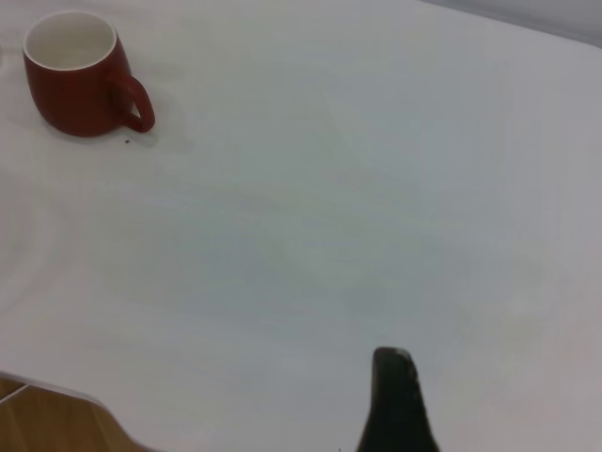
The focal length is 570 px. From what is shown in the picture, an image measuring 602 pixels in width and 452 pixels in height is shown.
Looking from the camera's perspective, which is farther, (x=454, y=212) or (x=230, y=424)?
(x=454, y=212)

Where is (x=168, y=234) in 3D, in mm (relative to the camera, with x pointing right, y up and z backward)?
(-116, -4, -522)

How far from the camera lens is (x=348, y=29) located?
2.243 ft

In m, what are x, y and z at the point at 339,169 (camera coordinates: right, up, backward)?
(0.044, 0.063, -0.577)

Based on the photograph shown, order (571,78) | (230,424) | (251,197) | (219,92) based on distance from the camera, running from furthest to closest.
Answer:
1. (571,78)
2. (219,92)
3. (251,197)
4. (230,424)

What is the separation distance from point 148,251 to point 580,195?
0.430 m

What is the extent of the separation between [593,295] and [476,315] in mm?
115

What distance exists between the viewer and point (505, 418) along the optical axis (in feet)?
1.519

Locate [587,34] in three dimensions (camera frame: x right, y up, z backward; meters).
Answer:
(0.356, 0.240, -0.704)

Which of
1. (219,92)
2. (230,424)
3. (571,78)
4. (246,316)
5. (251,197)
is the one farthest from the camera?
(571,78)

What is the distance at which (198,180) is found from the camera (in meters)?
0.555

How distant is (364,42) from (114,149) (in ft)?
1.030

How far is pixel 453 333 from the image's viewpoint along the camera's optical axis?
497 mm

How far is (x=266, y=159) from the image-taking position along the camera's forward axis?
0.575 meters

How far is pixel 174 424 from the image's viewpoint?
1.441ft

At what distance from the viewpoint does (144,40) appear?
0.644 metres

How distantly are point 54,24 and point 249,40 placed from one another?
213mm

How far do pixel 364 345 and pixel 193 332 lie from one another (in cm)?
14.4

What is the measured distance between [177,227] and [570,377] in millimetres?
365

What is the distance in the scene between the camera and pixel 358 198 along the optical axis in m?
0.561

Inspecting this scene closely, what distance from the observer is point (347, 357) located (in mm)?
478

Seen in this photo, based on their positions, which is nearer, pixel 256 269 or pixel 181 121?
pixel 256 269

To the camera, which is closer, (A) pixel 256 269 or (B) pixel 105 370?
(B) pixel 105 370
